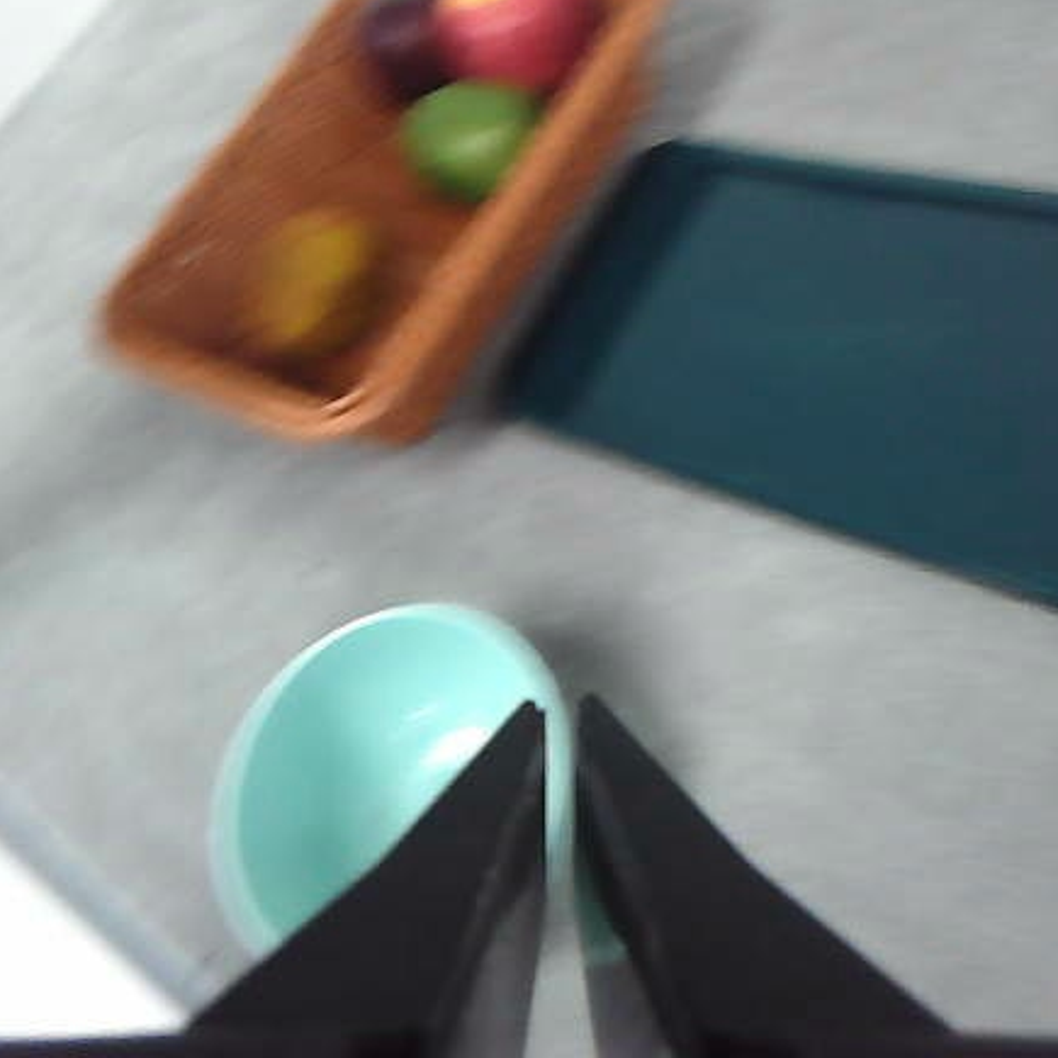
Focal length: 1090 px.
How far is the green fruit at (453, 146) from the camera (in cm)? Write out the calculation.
Real size ≈ 5.1 cm
Edges: (433, 183), (490, 84)
Apparent size = √((490 - 433)² + (183 - 84)²) = 114 px
Depth = focal length · real size / apparent size = 1090 · 5.1 / 114 = 48.8 cm
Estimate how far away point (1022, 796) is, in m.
0.331
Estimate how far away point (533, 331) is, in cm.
49.5
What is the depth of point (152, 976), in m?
0.412
